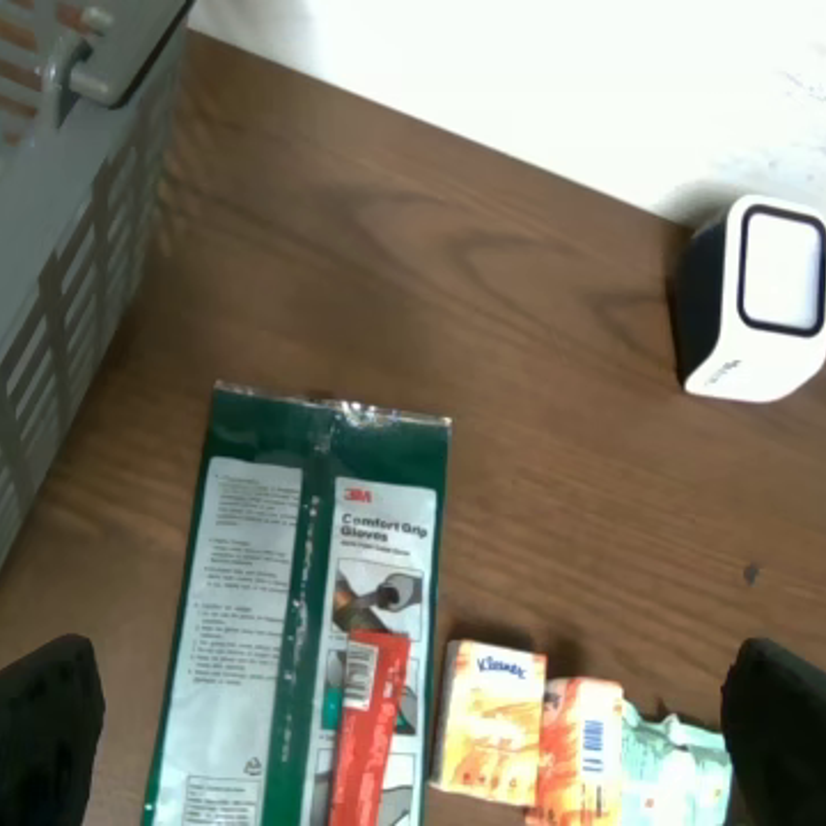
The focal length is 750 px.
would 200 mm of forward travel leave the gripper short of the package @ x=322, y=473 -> Yes
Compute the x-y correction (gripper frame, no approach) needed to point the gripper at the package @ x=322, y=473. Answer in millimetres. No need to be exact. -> 48 mm to the left and 145 mm down
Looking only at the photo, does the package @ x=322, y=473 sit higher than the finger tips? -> Yes
